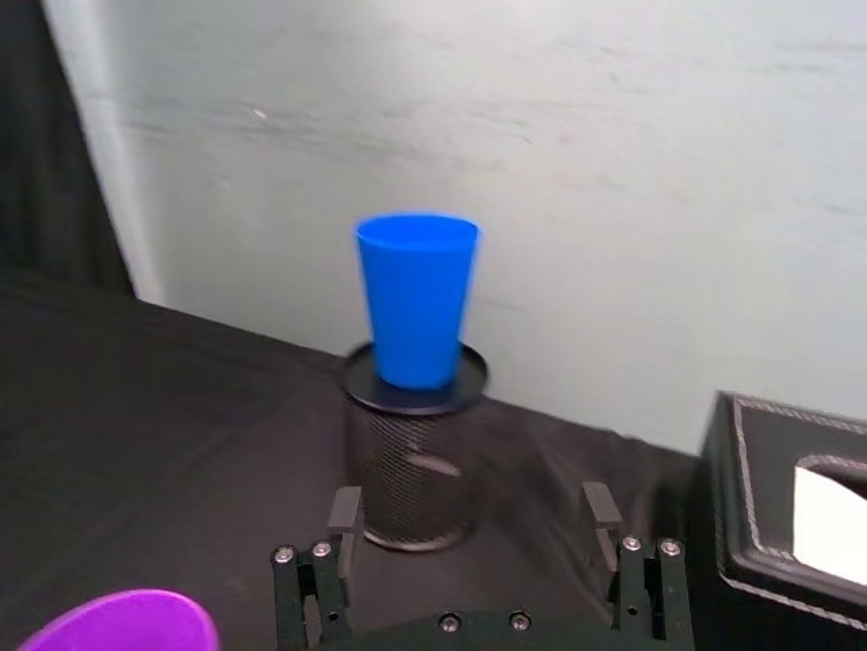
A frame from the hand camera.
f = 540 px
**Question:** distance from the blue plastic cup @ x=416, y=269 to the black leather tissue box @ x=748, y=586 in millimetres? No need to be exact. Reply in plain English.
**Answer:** I'd say 178 millimetres.

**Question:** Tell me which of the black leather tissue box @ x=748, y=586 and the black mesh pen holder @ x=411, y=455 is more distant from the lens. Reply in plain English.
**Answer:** Probably the black mesh pen holder.

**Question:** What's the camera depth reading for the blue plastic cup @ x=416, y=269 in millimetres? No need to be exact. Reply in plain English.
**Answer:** I'd say 244 millimetres.

